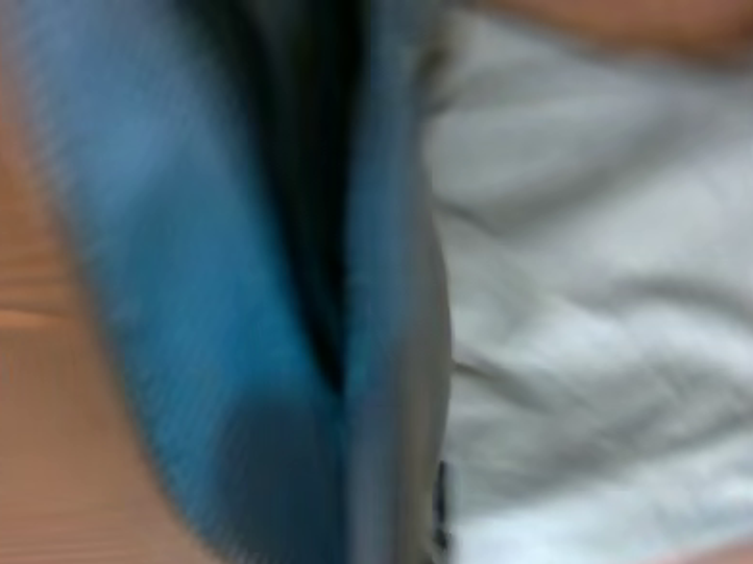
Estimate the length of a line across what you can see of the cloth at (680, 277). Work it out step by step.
True size ≈ 24.6 cm
Opposite edges: (673, 553), (687, 66)
Apparent size = sqrt((687 - 673)^2 + (553 - 66)^2) = 487 px
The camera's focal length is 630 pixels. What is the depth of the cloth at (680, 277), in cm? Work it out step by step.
Distance from the camera = focal length * true size / apparent size = 630 * 24.6 / 487 = 31.8 cm
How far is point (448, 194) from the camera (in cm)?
29.7
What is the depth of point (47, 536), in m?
0.36
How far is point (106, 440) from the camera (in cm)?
34.5
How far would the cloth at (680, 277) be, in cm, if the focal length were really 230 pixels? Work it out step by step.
Distance from the camera = focal length * true size / apparent size = 230 * 24.6 / 487 = 11.6 cm
